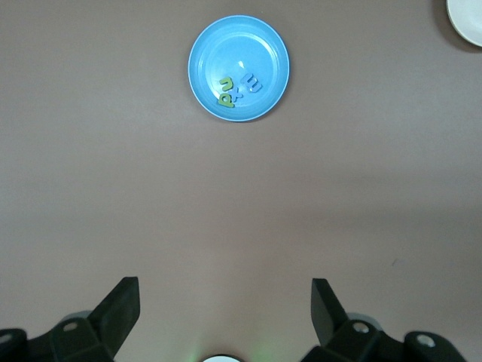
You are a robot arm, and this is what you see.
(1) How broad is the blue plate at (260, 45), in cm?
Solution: roughly 19.8 centimetres
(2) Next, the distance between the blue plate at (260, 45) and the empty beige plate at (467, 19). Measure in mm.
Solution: Roughly 384 millimetres in a straight line.
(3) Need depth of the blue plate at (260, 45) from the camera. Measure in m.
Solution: I'd say 0.573 metres.
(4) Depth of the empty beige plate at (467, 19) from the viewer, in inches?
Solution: 21.2 inches from the camera.
